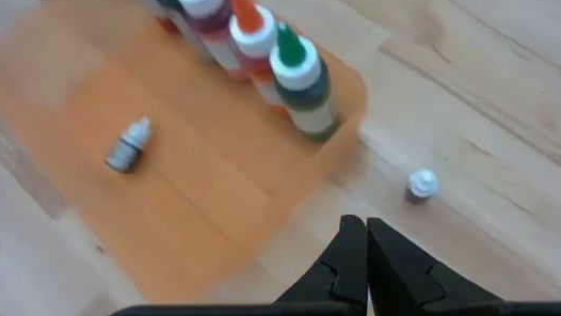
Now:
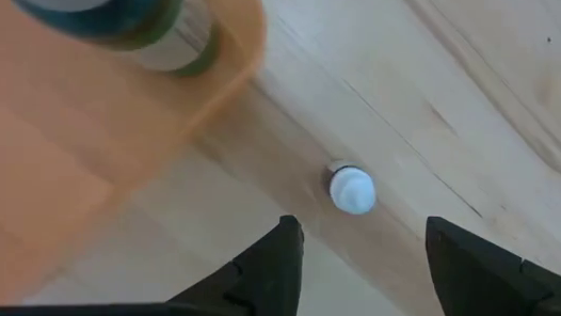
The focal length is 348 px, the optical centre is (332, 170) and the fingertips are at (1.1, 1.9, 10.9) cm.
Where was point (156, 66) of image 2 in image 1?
[308, 129]
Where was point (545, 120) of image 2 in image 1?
[558, 141]
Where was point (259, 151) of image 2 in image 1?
[365, 179]
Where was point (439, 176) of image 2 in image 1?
[489, 187]
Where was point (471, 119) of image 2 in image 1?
[501, 146]
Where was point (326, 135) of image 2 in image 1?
[405, 166]
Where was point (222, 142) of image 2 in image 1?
[344, 176]
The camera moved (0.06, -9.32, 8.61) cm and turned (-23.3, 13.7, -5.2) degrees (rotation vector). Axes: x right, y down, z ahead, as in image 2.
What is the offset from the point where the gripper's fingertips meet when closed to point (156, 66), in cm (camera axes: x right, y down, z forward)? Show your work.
Match in image 1: (308, 129)
Lens distortion: small
Corrected for the turn = (308, 129) rotated by (23.3, -13.7, 5.2) degrees = (222, -45)
Shift in y = -45 − 66 = -111 px
Pixels from centre = -45 − 170 = -215 px
Depth = (focal length × move down − pixels from centre × move ahead) ÷ shift = (348 × (-9.32) − (-215) × 8.61) ÷ (-111) = (-3243.36 − (-1851.15)) ÷ (-111) = -1392.21 ÷ (-111) = 12.5 cm
Right of the camera = (x − centre x) × depth ÷ focal length = (156 − 332) × 12.5 ÷ 348 = -6.3 cm
Down from the camera = (y − centre y) × depth ÷ focal length = (66 − 170) × 12.5 ÷ 348 = -3.7 cm
Offset = (right, down, depth) − fingertips = (-6.3, -3.7, 12.5) − (1.1, 1.9, 10.9) = (-7.4, -5.6, 1.6) cm
Between the fingers? no
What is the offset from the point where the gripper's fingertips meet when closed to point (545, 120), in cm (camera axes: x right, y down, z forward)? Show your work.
Match in image 1: (558, 141)
Lens distortion: small
Corrected for the turn = (558, 141) rotated by (23.3, -13.7, 5.2) degrees = (478, 16)
Shift in y = 16 − 120 = -104 px
Pixels from centre = 16 − 170 = -154 px
Depth = (focal length × move down − pixels from centre × move ahead) ÷ shift = (348 × (-9.32) − (-154) × 8.61) ÷ (-104) = (-3243.36 − (-1325.94)) ÷ (-104) = -1917.42 ÷ (-104) = 18.4 cm
Right of the camera = (x − centre x) × depth ÷ focal length = (545 − 332) × 18.4 ÷ 348 = 11.3 cm
Down from the camera = (y − centre y) × depth ÷ focal length = (120 − 170) × 18.4 ÷ 348 = -2.6 cm
Offset = (right, down, depth) − fingertips = (11.3, -2.6, 18.4) − (1.1, 1.9, 10.9) = (10.2, -4.5, 7.5) cm
Between the fingers? no
